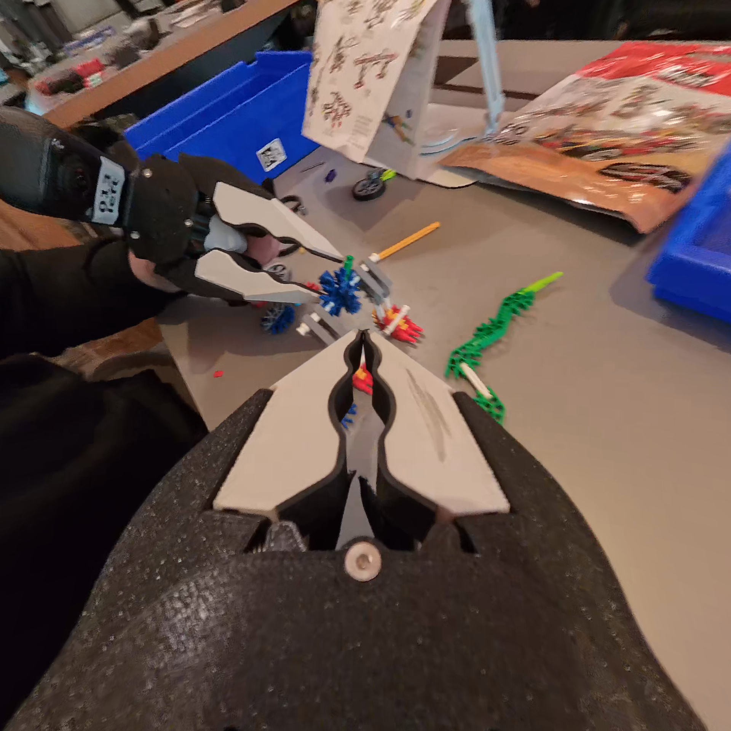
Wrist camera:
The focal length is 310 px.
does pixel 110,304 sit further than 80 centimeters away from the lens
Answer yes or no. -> No.
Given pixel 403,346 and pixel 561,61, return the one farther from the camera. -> I think pixel 561,61.
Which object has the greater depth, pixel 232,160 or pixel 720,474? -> Farther: pixel 232,160
